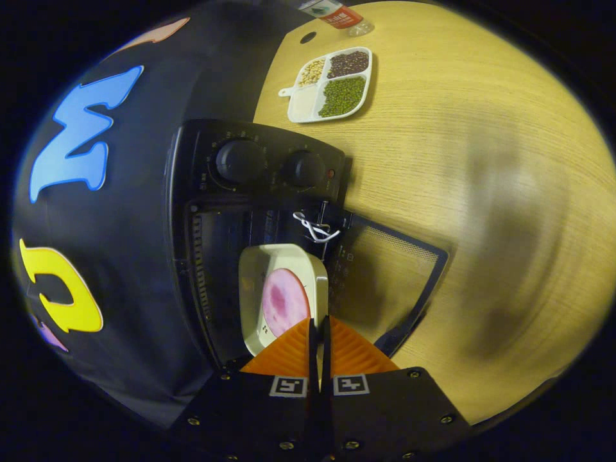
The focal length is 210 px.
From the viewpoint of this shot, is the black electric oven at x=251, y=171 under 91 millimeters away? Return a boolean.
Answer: False
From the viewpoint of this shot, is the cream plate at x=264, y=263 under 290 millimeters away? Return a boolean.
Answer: True
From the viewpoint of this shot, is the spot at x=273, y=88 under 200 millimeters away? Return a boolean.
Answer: False
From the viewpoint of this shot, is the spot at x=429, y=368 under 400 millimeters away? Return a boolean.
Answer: True
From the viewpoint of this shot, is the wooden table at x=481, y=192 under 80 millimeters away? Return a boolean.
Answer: False
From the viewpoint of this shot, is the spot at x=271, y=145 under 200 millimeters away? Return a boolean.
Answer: True
